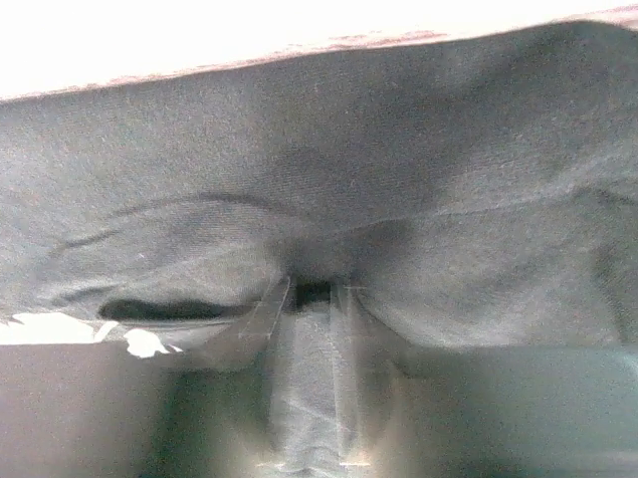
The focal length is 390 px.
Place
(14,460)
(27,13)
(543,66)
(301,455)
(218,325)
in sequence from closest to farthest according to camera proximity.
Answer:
(14,460)
(543,66)
(27,13)
(218,325)
(301,455)

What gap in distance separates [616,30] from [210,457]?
11.0cm

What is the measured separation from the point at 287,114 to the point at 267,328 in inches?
2.26

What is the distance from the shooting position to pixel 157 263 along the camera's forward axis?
0.516 ft

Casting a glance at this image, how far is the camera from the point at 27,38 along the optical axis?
0.112 m

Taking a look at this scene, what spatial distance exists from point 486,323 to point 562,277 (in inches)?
1.24

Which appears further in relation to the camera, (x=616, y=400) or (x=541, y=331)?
(x=541, y=331)

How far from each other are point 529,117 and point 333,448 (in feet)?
0.667

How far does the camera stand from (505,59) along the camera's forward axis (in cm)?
8.9

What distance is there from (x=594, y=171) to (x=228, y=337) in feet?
0.316

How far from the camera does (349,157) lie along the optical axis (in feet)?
0.367

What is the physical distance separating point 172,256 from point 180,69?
7.2cm

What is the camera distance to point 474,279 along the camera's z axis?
0.137 metres

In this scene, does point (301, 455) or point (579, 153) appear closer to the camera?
point (579, 153)

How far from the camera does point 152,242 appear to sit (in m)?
0.151

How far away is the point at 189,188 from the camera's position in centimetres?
13.2

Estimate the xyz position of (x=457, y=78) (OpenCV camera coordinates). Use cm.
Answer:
(3.3, -3.8, 9.4)

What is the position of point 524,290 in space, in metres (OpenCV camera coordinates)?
(0.072, 0.018, 0.136)

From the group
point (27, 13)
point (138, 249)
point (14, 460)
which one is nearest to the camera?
point (14, 460)

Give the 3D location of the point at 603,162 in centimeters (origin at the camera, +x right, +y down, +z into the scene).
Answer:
(6.9, -1.9, 9.4)

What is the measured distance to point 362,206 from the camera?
11.9cm

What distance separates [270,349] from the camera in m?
0.079
